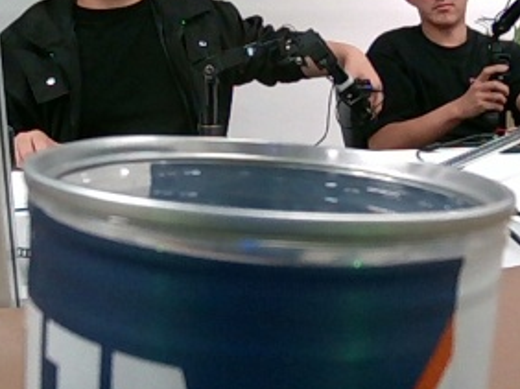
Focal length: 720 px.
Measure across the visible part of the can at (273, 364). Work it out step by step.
Actual size ≈ 6.7 cm
Endpoints: (27, 363), (489, 366)
Apparent size = sqrt((489 - 27)^2 + (366 - 363)^2) = 462 px
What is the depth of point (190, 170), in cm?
14.8
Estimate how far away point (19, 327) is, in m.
0.521
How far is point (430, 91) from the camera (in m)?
1.829
